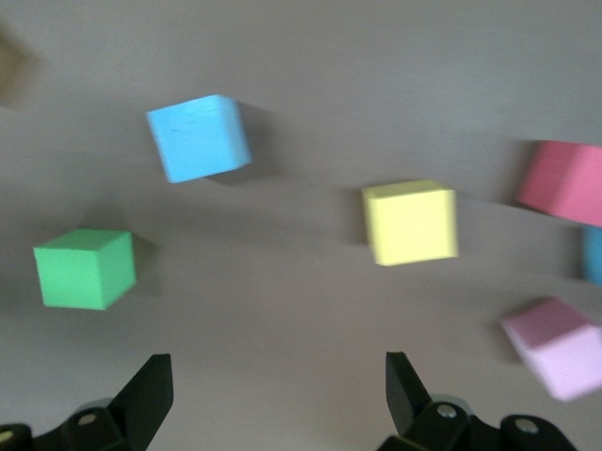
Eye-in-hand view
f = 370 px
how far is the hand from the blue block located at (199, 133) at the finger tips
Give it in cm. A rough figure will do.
21 centimetres
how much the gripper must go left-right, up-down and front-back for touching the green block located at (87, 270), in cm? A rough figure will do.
18 centimetres to the left, 0 centimetres up, 17 centimetres forward
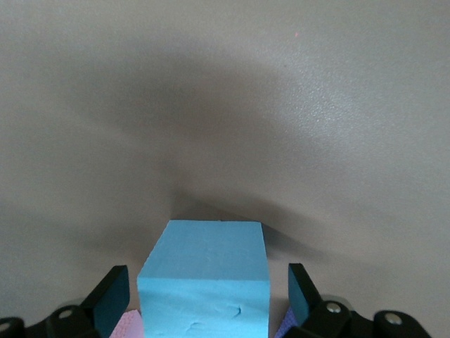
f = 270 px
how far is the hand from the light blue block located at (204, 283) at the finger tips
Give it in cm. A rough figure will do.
4 centimetres
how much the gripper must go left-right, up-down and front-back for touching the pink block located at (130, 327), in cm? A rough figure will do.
6 centimetres to the left, 5 centimetres down, 2 centimetres forward
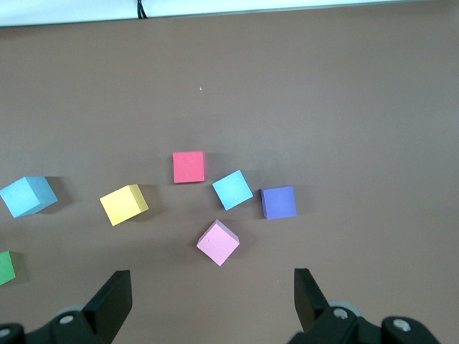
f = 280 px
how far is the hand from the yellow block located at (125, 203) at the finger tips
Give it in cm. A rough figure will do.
43 centimetres
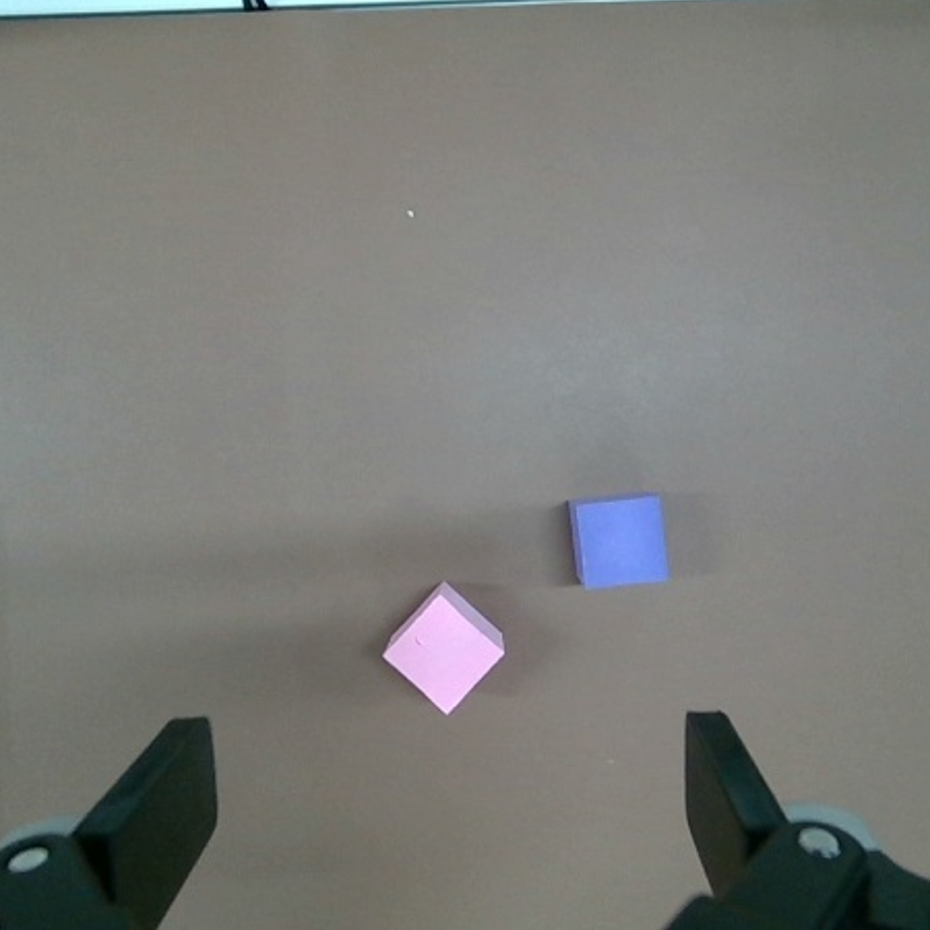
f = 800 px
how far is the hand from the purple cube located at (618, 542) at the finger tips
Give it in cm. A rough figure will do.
40 centimetres
